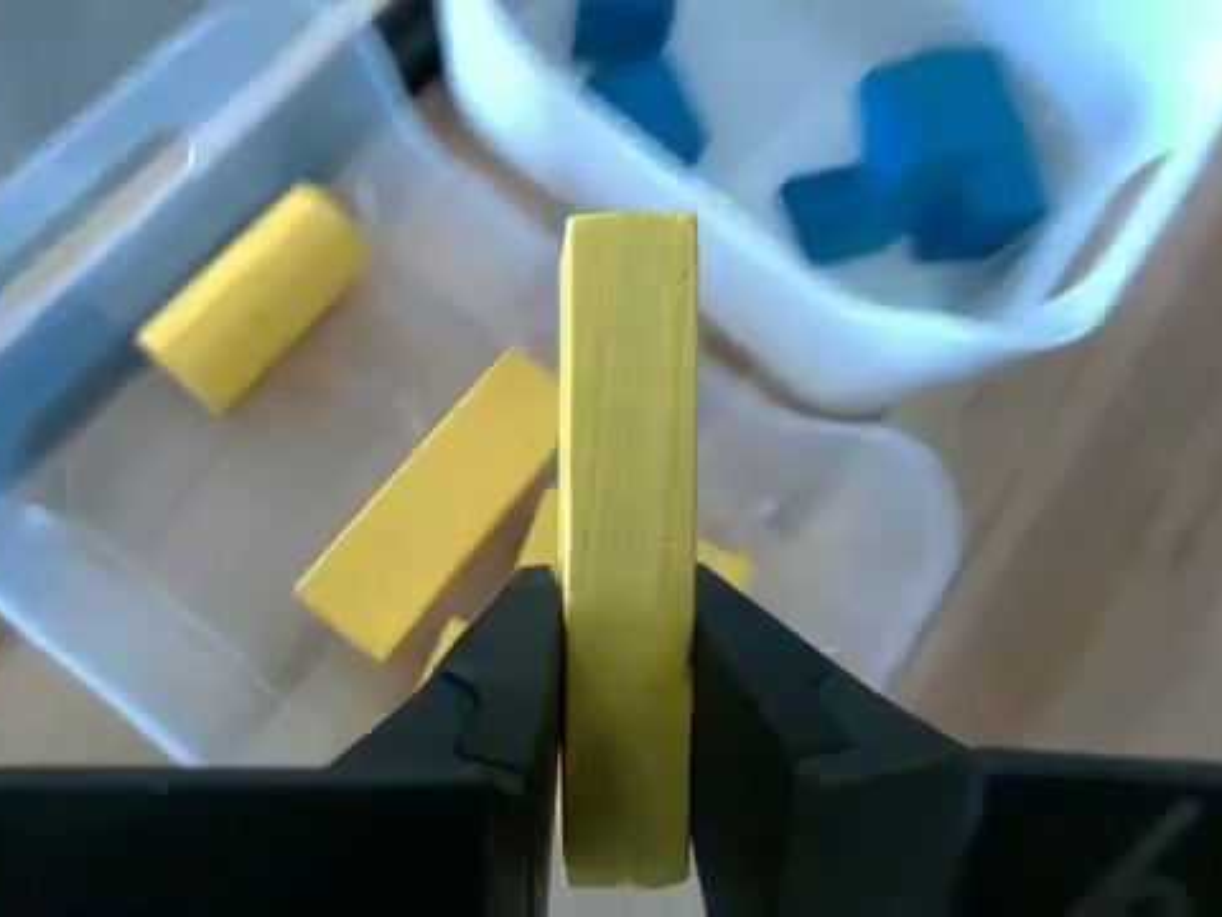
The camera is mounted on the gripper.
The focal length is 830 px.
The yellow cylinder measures 3.1 cm across.
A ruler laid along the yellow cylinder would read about 6.5 cm.
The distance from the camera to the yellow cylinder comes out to 21.5 cm.
